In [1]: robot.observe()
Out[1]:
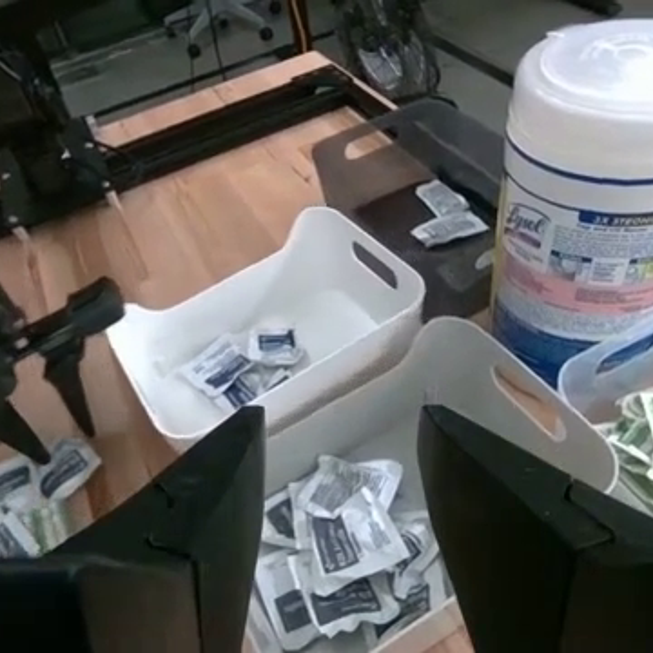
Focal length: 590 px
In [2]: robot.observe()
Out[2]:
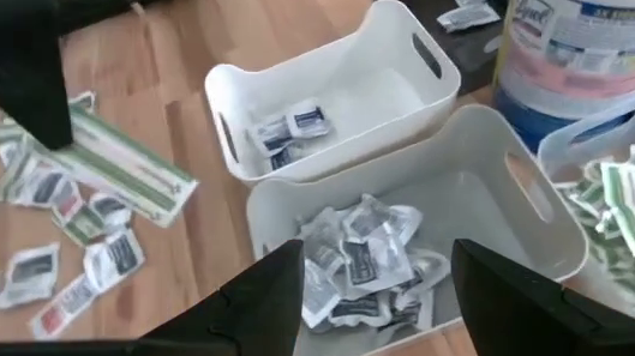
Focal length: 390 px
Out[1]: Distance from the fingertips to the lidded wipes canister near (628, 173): 226 millimeters.
